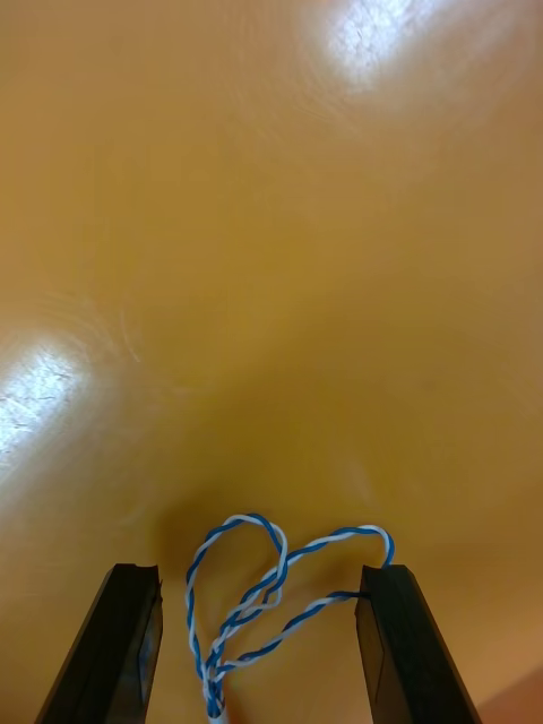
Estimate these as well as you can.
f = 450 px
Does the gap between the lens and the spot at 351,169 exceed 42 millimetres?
yes
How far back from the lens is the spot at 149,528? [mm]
Roughly 111 millimetres from the viewpoint.
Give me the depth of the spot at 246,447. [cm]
About 11 centimetres.
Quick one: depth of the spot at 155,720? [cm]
Looks like 13 centimetres.
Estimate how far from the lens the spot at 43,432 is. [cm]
Roughly 10 centimetres.
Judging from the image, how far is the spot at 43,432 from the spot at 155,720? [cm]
About 9 centimetres.
